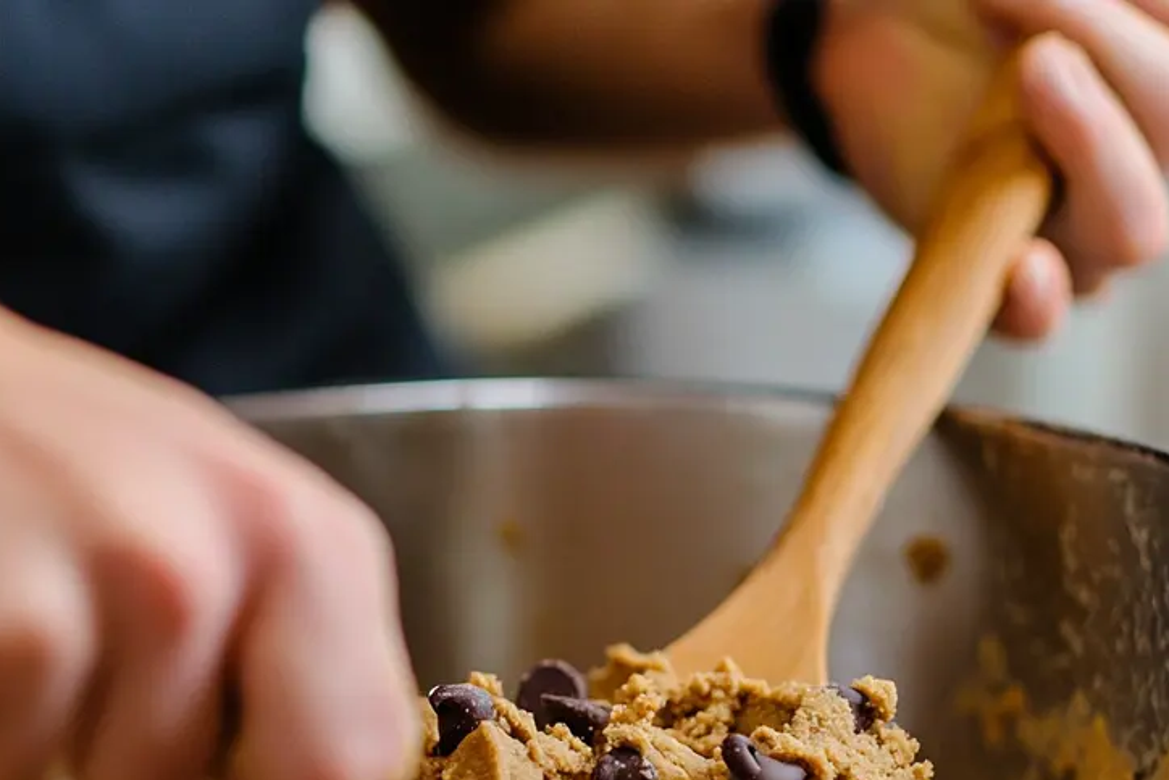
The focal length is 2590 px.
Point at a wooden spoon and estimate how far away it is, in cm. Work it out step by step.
Location: (888, 399)
Edge pixels: (748, 672), (1016, 57)
Span in the image = √((1016 - 748)² + (672 - 57)²) = 671 px
Physical span ≈ 11.5 cm
Depth = focal length × physical span / span in the image = 2590 × 11.5 / 671 = 44.4 cm
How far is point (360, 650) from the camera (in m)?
0.298
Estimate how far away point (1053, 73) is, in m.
0.443
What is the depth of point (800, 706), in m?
0.398
